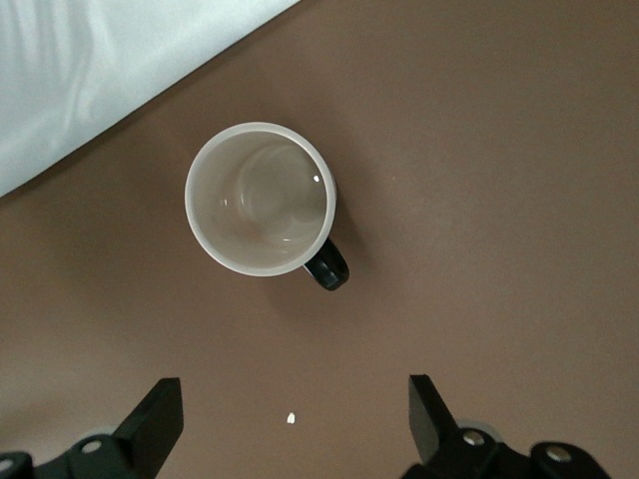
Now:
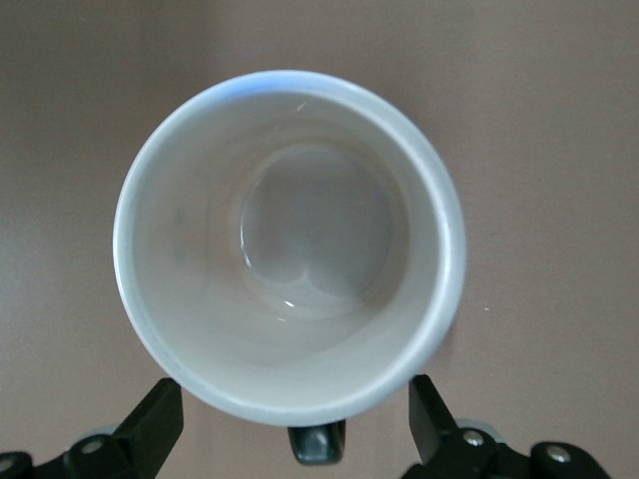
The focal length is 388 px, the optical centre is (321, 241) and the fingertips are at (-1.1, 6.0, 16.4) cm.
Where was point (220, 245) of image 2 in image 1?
[241, 228]
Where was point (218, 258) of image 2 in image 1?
[244, 235]
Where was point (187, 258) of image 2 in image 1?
[230, 236]
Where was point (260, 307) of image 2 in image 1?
[279, 248]
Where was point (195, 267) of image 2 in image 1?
[236, 240]
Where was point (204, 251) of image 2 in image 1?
[234, 233]
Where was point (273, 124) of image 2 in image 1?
[229, 155]
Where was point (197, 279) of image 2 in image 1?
[240, 244]
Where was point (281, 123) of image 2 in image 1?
[232, 153]
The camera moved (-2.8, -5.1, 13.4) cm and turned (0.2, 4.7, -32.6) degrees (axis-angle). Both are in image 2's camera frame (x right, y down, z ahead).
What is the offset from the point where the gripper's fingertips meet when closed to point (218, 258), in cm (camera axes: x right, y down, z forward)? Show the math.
In image 1: (244, 235)
Lens distortion: small
With the camera's turn undone = (244, 235) rotated by (-0.2, -4.7, 32.6) degrees = (227, 186)
Disparity in y = 186 - 258 = -72 px
Pixels from centre = 186 - 241 = -55 px
Depth = (focal length * move down - pixels from centre * move ahead) / disparity = (388 * (-5.1) - (-55) * 13.4) / (-72) = (-1978.8 - (-737)) / (-72) = -1241.8 / (-72) = 17.2 cm
Right of the camera = (x - centre x) * depth / focal length = (218 - 321) * 17.2 / 388 = -4.6 cm
Down from the camera = (y - centre y) * depth / focal length = (258 - 241) * 17.2 / 388 = 0.8 cm
From the fingertips = (right, down, depth) - fingertips = (-4.6, 0.8, 17.2) - (-1.1, 6.0, 16.4) = (-3.5, -5.2, 0.8) cm
Between the fingers? no
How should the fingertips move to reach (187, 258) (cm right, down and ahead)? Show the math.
In image 1: (230, 236)
Lens distortion: small
With the camera's turn undone = (230, 236) rotated by (-0.2, -4.7, 32.6) degrees = (215, 179)
Disparity in y = 179 - 258 = -79 px
Pixels from centre = 179 - 241 = -62 px
Depth = (focal length * move down - pixels from centre * move ahead) / disparity = (388 * (-5.1) - (-62) * 13.4) / (-79) = (-1978.8 - (-830.8)) / (-79) = -1148 / (-79) = 14.5 cm
Right of the camera = (x - centre x) * depth / focal length = (187 - 321) * 14.5 / 388 = -5.0 cm
Down from the camera = (y - centre y) * depth / focal length = (258 - 241) * 14.5 / 388 = 0.6 cm
From the fingertips = (right, down, depth) - fingertips = (-5.0, 0.6, 14.5) - (-1.1, 6.0, 16.4) = (-3.9, -5.4, -1.9) cm
Between the fingers? no
